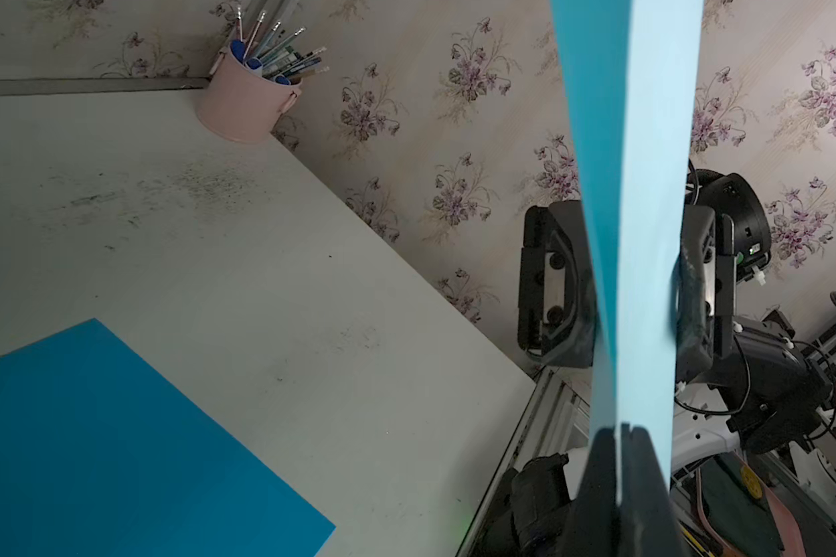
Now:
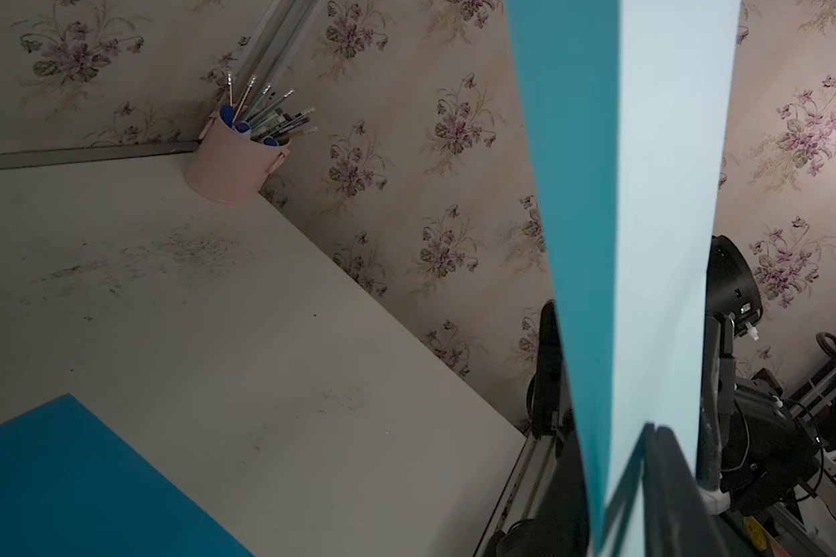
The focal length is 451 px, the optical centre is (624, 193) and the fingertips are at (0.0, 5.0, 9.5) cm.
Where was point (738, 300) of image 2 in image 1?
[748, 240]
